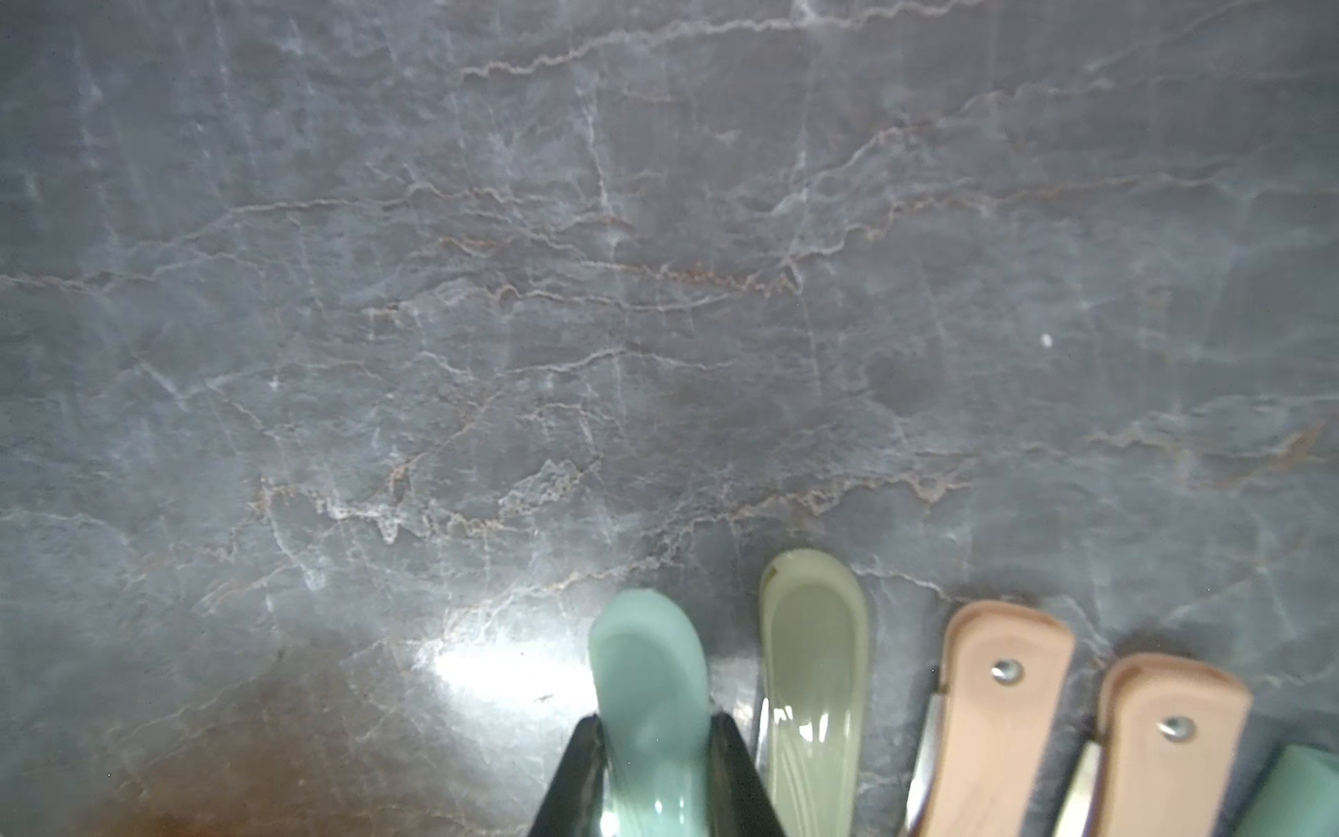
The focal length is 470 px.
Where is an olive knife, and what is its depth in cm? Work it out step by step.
Location: (814, 652)
Endpoints: (761, 691), (868, 695)
Span in the image = sqrt((868 - 761)^2 + (695 - 691)^2) = 107 px
Actual span ≈ 2.3 cm
Distance from the camera = focal length * actual span / span in the image = 470 * 2.3 / 107 = 10.1 cm
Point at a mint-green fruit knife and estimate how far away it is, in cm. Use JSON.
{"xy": [648, 674], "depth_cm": 8.9}
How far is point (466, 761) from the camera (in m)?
0.122
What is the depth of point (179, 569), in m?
0.121
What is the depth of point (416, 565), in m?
0.115
